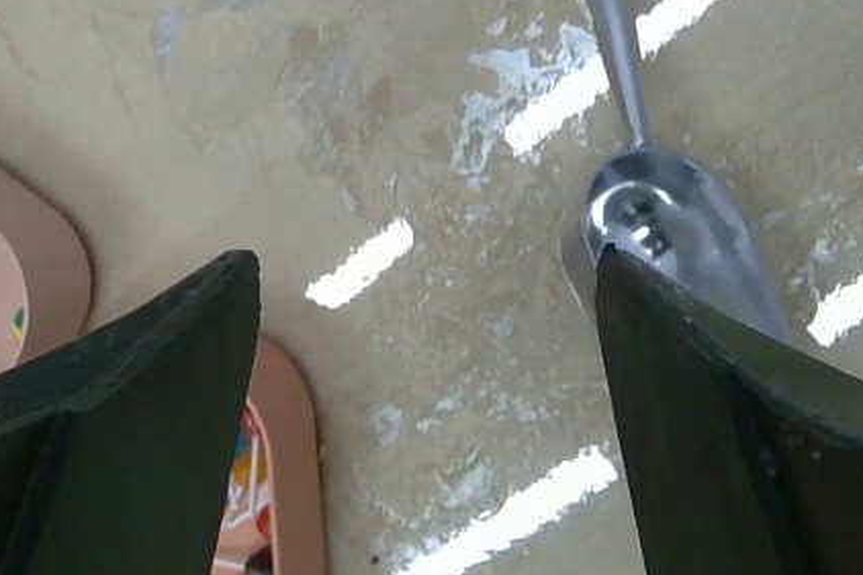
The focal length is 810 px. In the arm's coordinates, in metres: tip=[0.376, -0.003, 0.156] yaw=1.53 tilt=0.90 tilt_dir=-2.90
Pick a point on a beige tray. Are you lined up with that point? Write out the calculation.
Beige tray: at (17, 262)
Spot straight below the gripper: (560, 209)
Gap right in the image ≈ -0.198 m
Gap up in the image ≈ -0.023 m
Image right, in the arm's axes = (cos(yaw), sin(yaw)) = (cos(1.53), sin(1.53)) = (0.041, 0.999)
Image up, in the arm's axes = (-sin(yaw), cos(yaw)) = (-0.999, 0.041)
Move = gap right · image right + gap up · image up = -0.198 · (0.041, 0.999) + (-0.023) · (-0.999, 0.041) = (0.015, -0.199) m
Target = tip + move = (0.376, -0.003) + (0.015, -0.199) = (0.391, -0.202) m
Length of the move = √(0.015² + (-0.199)²) = 0.200 m
Lined up (within 0.02 m)? 0.200 ≥ 0.02, so no
